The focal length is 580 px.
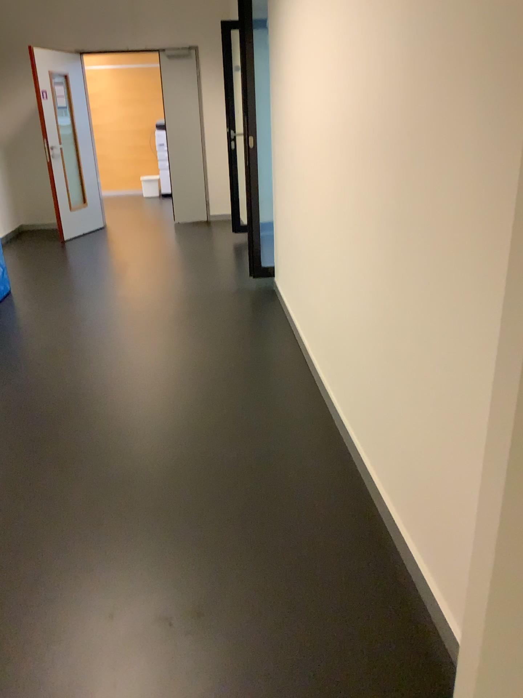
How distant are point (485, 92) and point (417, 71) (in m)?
0.37

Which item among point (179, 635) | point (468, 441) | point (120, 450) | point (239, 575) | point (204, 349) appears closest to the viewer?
point (468, 441)

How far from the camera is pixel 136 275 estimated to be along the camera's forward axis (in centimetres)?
497

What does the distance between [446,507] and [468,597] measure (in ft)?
1.46

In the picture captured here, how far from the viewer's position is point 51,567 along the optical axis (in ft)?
5.82

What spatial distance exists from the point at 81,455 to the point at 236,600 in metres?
1.03

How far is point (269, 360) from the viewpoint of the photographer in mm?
3193

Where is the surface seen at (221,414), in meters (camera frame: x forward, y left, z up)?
(2.65, 0.18, -0.33)

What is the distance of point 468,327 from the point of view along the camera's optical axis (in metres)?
1.22

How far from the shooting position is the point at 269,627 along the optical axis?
1.53m

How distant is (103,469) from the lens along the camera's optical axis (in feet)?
7.43

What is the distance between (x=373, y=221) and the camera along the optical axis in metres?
1.86

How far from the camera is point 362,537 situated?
1.84 metres

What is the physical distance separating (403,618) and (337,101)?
1758 mm

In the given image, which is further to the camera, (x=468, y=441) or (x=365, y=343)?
(x=365, y=343)

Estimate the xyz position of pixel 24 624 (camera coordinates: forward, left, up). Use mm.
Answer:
(1569, 640, -767)

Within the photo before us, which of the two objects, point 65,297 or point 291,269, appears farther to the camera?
point 65,297

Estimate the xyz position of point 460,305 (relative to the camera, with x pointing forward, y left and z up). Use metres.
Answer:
(1.25, -0.43, 0.08)

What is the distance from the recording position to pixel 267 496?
2.07 m

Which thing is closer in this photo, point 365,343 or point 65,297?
point 365,343

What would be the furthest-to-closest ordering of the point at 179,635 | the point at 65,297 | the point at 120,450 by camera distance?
1. the point at 65,297
2. the point at 120,450
3. the point at 179,635

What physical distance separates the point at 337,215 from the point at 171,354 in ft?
4.63

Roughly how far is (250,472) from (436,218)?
4.10 feet
